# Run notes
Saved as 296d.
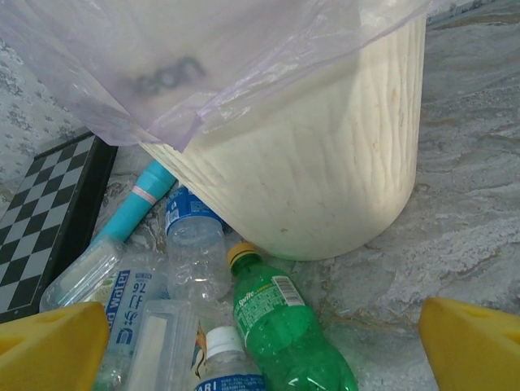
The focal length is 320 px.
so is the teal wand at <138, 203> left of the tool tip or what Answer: Yes.
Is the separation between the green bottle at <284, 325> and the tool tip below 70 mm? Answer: No.
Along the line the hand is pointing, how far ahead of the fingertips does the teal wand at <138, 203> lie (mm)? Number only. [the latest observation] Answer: 316
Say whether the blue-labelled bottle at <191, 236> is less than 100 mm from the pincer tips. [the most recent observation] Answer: No.
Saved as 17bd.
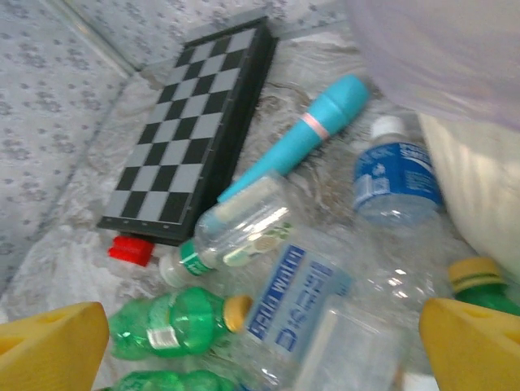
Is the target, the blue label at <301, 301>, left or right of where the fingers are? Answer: right
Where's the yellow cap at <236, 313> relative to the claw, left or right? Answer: left
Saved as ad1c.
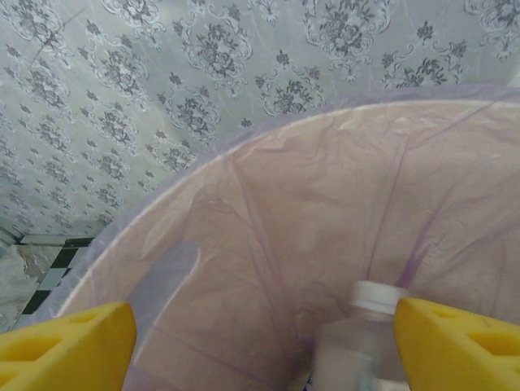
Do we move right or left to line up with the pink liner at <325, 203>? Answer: right
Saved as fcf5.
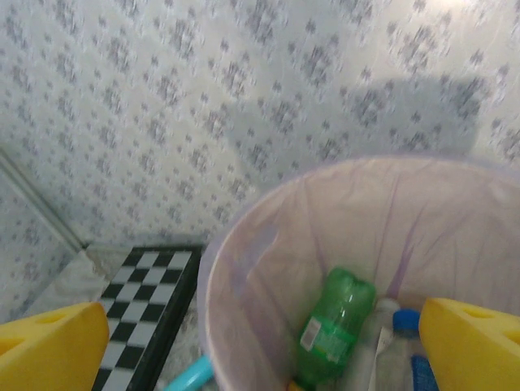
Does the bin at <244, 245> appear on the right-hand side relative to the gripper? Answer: No.
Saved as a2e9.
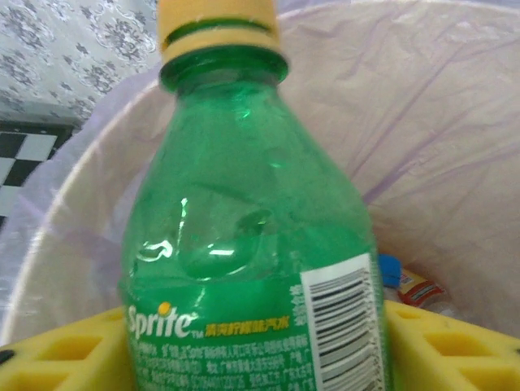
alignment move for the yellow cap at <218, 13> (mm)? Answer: 11 left, then 79 up
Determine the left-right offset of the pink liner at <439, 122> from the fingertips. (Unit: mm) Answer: 100 right
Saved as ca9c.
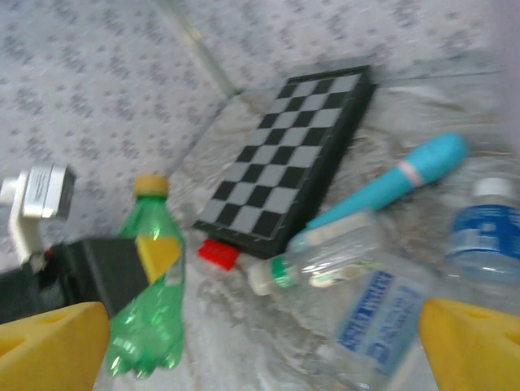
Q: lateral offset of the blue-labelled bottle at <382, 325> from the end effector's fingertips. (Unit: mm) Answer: 101 right
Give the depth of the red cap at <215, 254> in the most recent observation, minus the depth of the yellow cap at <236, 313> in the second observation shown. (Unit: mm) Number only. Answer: 202
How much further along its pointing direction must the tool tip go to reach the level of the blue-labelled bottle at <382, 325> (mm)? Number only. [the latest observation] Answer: 123
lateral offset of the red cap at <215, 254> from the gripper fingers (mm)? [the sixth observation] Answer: 68 left
